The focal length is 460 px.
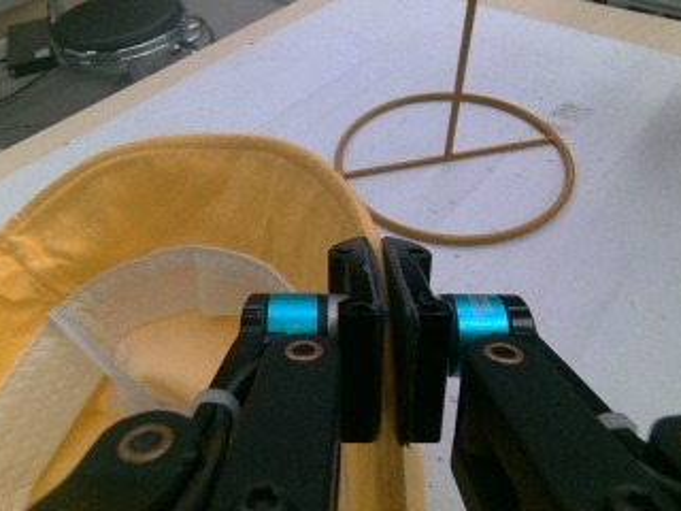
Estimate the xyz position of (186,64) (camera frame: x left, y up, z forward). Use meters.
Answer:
(0.160, 0.197, 0.472)

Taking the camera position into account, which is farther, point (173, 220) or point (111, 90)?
point (111, 90)

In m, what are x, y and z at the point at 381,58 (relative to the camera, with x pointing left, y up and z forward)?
(-0.038, 0.180, 0.422)

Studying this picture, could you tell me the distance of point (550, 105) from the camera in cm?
35.9

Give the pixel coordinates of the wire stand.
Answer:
(450, 152)

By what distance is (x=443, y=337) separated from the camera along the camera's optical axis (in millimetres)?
79

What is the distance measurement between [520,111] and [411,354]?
0.32 meters

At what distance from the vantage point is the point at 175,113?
385mm

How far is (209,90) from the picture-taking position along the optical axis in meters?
0.41

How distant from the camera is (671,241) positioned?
0.27 m

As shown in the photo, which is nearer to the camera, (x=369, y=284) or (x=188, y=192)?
(x=369, y=284)

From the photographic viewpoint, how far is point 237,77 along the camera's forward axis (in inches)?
16.40

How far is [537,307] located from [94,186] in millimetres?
220

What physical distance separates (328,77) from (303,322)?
365mm

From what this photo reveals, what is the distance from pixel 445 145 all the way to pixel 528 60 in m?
0.16

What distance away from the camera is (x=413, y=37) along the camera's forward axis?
1.458 feet

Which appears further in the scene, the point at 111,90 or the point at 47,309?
the point at 111,90

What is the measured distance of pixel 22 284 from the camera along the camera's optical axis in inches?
7.41
